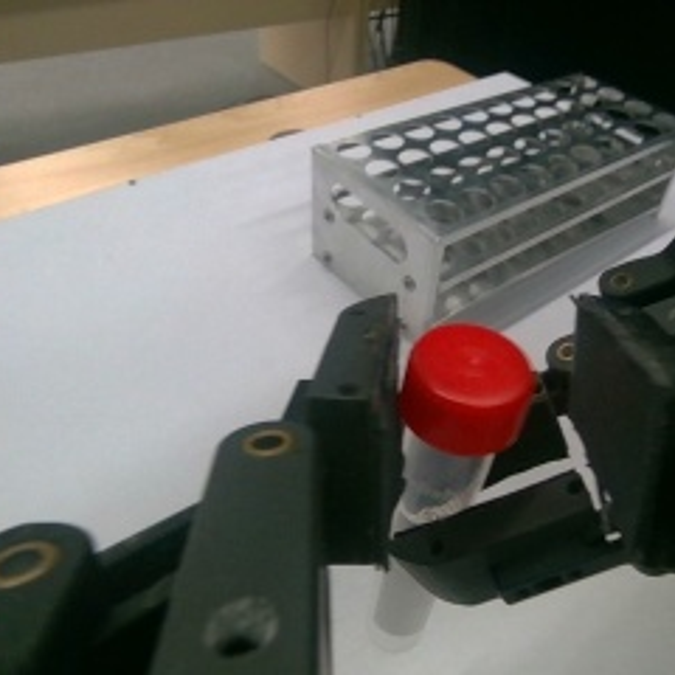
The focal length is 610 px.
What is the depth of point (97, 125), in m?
1.790
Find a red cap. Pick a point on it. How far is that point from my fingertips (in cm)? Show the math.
Where the fingertips would meet: pixel (478, 348), depth: about 11.2 cm
Red cap: pixel (468, 378), depth: about 9.6 cm
Ahead = object depth - fingertip depth = 9.6 - 11.2 = -1.6 cm
Right of the fingertips: about -0.3 cm
Down from the fingertips: about 0.4 cm
Distance = sqrt(ahead^2 + right^2 + down^2) = sqrt((-1.6)^2 + (-0.3)^2 + 0.4^2) = 1.7 cm
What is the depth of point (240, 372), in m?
0.307
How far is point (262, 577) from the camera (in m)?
0.054
